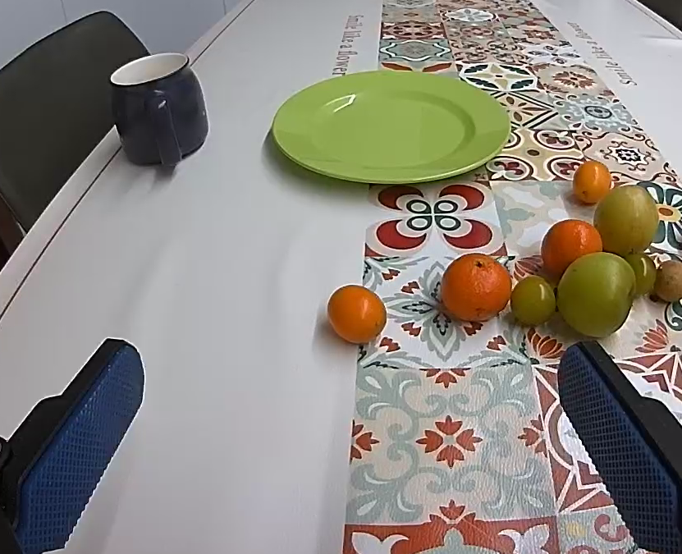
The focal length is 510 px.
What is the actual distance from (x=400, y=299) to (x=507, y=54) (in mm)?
460

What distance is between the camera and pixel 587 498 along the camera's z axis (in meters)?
0.209

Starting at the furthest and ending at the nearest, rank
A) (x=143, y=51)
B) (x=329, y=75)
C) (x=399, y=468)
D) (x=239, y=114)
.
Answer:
(x=143, y=51) → (x=329, y=75) → (x=239, y=114) → (x=399, y=468)

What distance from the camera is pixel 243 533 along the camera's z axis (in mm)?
214

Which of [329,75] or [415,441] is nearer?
[415,441]

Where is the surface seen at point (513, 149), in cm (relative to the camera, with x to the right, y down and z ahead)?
(15.8, -11.3, 43.1)

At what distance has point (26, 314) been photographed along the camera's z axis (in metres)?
0.317

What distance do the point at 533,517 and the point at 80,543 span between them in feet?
0.717

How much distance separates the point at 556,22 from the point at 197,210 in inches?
26.96

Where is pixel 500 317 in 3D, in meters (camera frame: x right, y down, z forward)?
(0.096, 0.026, 0.297)

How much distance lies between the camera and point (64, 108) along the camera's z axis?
1.629 ft

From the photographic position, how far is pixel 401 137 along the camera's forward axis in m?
0.447

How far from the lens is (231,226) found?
37.7cm

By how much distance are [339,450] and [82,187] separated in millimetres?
350

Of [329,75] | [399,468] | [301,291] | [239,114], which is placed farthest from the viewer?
[329,75]

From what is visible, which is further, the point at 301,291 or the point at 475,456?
the point at 301,291

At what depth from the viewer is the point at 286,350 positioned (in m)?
0.292

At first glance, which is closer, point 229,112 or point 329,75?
point 229,112

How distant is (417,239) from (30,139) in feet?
1.335

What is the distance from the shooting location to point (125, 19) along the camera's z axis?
122.7 cm

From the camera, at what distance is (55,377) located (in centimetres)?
28.0

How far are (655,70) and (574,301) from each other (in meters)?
0.532

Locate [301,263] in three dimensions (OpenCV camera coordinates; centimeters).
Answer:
(-2.7, -0.9, 34.4)
